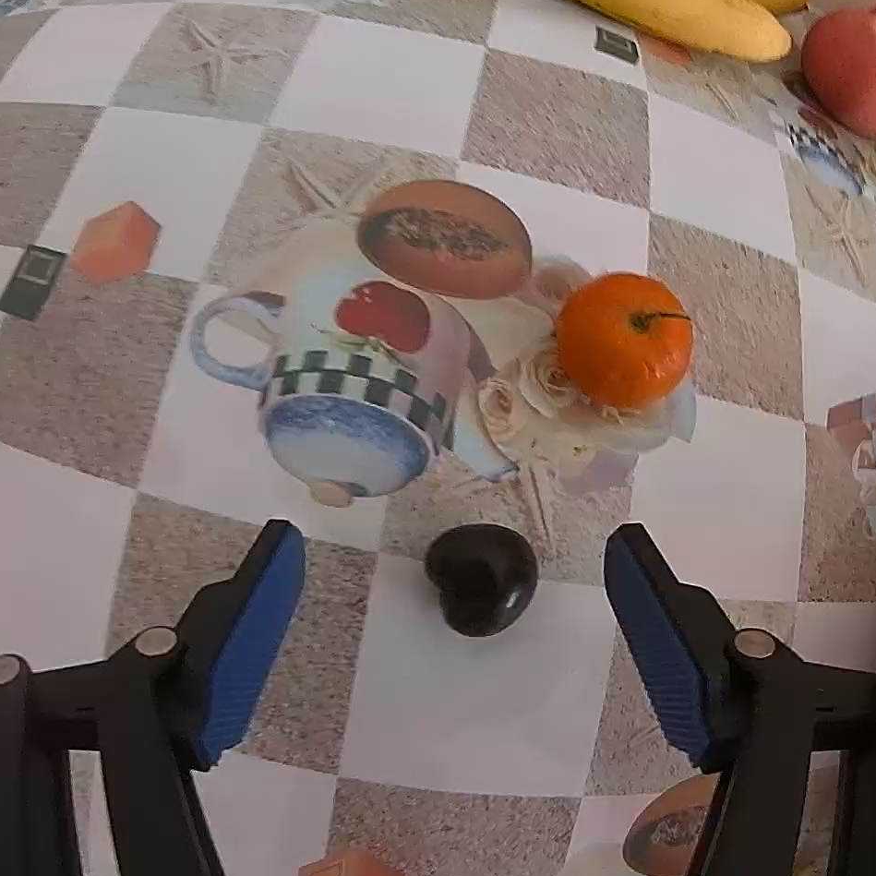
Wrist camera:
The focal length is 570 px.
1. With a horizontal ruler's zero at the left edge of the photo, which has the smaller reading, the loose orange at pixel column 625, row 339 or the small dark fruit at pixel column 482, row 581?
the small dark fruit
2. Turn the picture a full 360 degrees. Is the small dark fruit at pixel column 482, row 581 now to the right or left of the loose orange at pixel column 625, row 339?
left
3. If the photo is cropped starting at the lower edge, would the loose orange at pixel column 625, row 339 be removed before the small dark fruit at pixel column 482, row 581?
no
